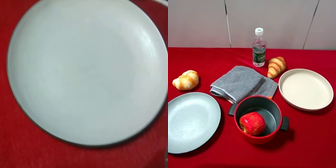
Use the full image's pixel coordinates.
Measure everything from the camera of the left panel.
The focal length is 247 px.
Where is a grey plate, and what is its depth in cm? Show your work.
Location: (85, 63)
Edge pixels: (14, 29), (163, 104)
Apparent span = sqrt((163 - 14)^2 + (104 - 29)^2) = 167 px
Real span ≈ 22.3 cm
Distance = focal length * real span / apparent span = 247 * 22.3 / 167 = 33.0 cm
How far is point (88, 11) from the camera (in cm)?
36.6
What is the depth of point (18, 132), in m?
0.327
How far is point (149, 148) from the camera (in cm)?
33.2
